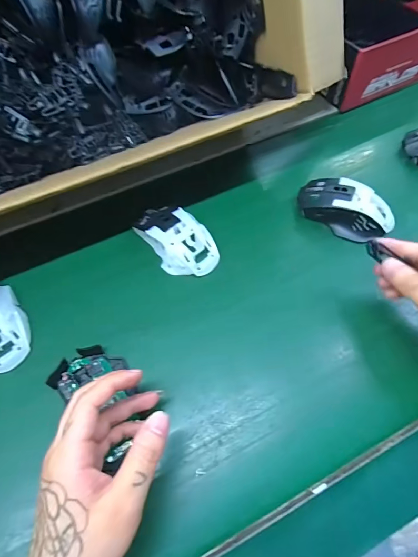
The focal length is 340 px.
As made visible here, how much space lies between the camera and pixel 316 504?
0.285 meters

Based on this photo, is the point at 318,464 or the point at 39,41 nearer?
the point at 318,464

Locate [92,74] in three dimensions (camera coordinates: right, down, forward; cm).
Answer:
(-13.3, -23.4, 39.1)

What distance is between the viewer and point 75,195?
46.5 centimetres

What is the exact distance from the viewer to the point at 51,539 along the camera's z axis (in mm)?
201

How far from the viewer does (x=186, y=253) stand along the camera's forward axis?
0.381 m

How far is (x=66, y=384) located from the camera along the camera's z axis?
0.324 meters

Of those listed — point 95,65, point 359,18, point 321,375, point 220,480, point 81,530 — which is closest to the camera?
point 81,530

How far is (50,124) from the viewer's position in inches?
14.49

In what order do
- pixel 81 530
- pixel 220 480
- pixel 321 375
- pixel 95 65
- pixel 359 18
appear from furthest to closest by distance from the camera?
pixel 359 18 → pixel 95 65 → pixel 321 375 → pixel 220 480 → pixel 81 530

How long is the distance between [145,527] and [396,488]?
216mm

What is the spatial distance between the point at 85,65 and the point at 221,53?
159 millimetres

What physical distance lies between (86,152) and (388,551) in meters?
0.537

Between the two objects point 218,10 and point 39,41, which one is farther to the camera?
point 218,10

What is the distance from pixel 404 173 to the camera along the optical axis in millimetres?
469

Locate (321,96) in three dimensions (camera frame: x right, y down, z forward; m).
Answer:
(0.180, -0.290, 0.544)

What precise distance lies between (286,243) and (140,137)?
214 millimetres

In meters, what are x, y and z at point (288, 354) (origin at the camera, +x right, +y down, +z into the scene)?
(0.081, 0.077, 0.349)

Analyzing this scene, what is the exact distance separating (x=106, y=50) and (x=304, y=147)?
0.990 ft

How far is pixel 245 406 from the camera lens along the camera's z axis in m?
0.324

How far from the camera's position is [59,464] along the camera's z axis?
0.711 ft

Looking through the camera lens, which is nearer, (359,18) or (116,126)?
(116,126)

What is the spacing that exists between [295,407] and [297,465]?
0.049 meters
